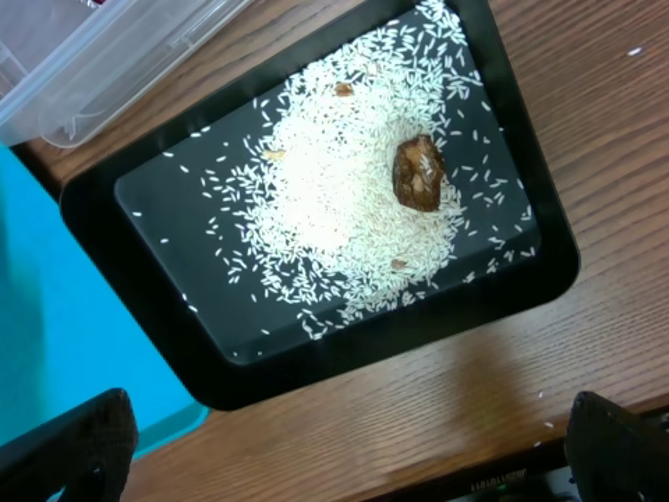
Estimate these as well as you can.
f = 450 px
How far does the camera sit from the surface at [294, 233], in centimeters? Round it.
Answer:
30
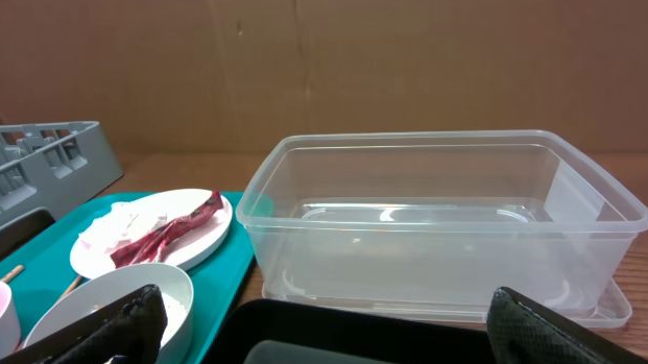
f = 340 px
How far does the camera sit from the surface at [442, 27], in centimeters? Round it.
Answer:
50
